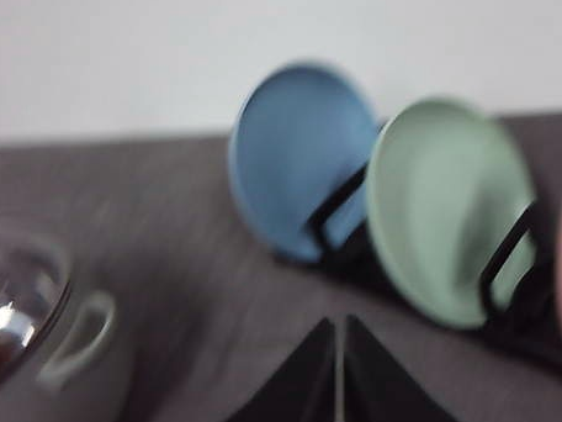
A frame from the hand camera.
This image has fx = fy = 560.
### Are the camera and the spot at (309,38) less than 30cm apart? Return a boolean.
False

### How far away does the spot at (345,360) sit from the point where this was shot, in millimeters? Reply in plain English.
Measured from the camera, the spot at (345,360) is 108mm away.

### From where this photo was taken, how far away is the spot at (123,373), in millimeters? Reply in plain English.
In camera coordinates, the spot at (123,373) has a depth of 484mm.

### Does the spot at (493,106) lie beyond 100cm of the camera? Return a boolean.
False

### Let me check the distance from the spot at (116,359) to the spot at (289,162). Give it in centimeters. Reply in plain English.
distance from the spot at (116,359) to the spot at (289,162) is roughly 23.7cm

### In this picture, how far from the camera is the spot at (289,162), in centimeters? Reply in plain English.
Along the camera's viewing axis, the spot at (289,162) is 56.1cm out.

